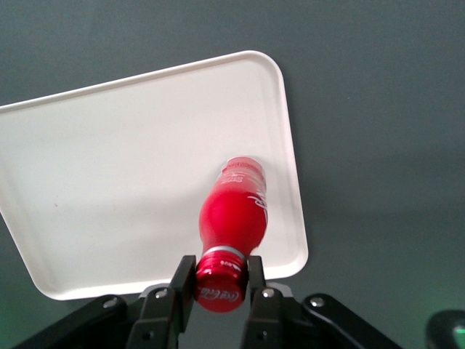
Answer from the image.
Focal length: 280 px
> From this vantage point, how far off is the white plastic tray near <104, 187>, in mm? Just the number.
343
